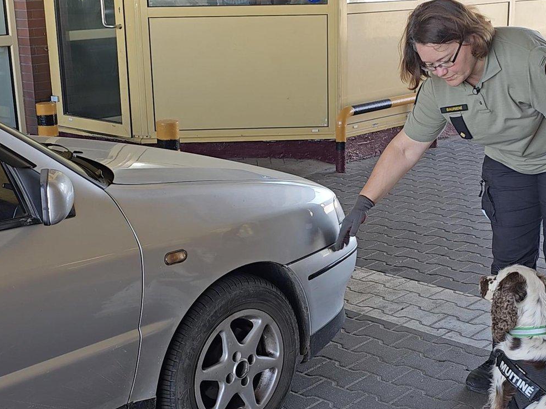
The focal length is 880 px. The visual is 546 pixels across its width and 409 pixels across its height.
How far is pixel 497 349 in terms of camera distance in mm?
3414

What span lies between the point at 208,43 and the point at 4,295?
20.6 ft

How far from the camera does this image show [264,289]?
12.2 ft

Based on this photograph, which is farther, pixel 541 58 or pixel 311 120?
pixel 311 120

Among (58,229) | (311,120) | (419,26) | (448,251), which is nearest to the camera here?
(58,229)

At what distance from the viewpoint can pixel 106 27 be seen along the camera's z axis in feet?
29.3

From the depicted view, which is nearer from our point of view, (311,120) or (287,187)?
(287,187)

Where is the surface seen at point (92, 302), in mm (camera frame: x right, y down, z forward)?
(-623, 341, 3058)

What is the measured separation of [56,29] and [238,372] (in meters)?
6.59

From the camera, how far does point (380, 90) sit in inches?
381

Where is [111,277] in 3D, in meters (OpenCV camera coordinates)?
(-0.57, 0.26, 3.10)

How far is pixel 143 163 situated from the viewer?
152 inches

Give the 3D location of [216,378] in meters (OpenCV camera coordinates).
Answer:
(-0.23, 0.72, 3.61)

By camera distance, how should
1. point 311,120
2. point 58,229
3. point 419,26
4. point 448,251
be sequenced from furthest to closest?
point 311,120
point 448,251
point 419,26
point 58,229

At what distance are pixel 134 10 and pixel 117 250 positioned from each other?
5929 millimetres

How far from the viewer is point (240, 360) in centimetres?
370

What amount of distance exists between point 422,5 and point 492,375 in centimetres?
164

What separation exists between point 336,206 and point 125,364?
4.76 feet

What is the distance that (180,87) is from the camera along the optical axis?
889 centimetres

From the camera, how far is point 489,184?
4139mm

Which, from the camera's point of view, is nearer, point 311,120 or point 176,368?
point 176,368

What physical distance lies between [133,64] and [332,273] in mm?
5281

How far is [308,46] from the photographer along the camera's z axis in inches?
349
